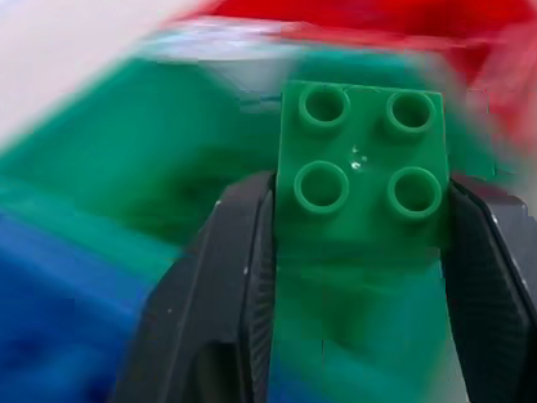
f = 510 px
(1) The square green block located at 363,160 less wide than 0.068 m? Answer yes or no.
Solution: Yes.
(2) Tell me the distance between the camera and the square green block located at 363,160.
Solution: 0.096 m.
